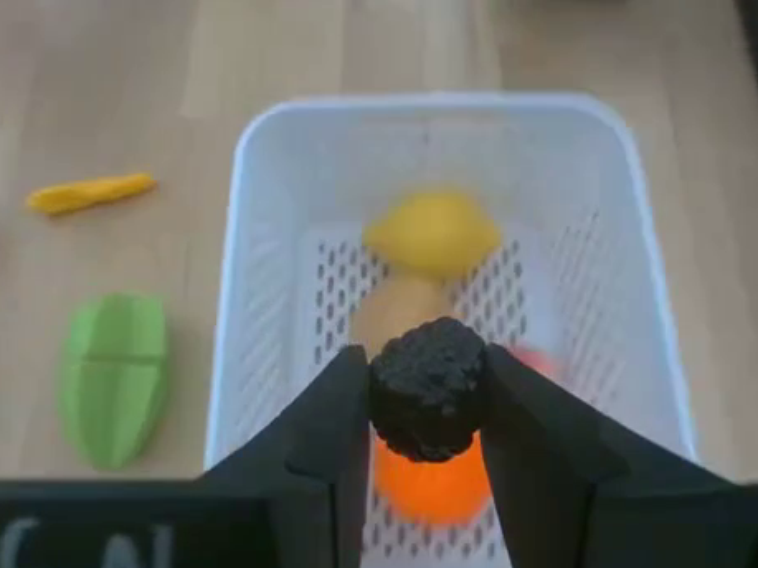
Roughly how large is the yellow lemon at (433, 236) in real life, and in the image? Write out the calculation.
True size ≈ 4.6 cm
Opposite edges: (398, 267), (475, 201)
Apparent size = √((475 − 398)² + (267 − 201)²) = 101 px
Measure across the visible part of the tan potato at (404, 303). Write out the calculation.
True size ≈ 4.5 cm
Opposite edges: (351, 333), (439, 284)
Apparent size = √((439 − 351)² + (333 − 284)²) = 101 px
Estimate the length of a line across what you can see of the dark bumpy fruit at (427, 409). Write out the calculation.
True size ≈ 2.6 cm
Opposite edges: (427, 324), (427, 461)
Apparent size = 461 − 324 = 137 px
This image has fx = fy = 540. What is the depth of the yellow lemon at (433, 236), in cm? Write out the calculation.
Distance = focal length × true size / apparent size = 540 × 4.6 / 101 = 24.6 cm
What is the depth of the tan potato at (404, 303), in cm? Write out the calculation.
Distance = focal length × true size / apparent size = 540 × 4.5 / 101 = 24.1 cm
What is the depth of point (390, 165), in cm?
24.4
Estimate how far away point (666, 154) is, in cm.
30.0
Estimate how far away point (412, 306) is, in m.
0.23
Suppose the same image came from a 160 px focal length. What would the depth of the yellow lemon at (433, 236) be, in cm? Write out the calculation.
Distance = focal length × true size / apparent size = 160 × 4.6 / 101 = 7.3 cm
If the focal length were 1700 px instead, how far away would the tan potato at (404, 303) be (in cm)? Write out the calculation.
Distance = focal length × true size / apparent size = 1700 × 4.5 / 101 = 75.7 cm
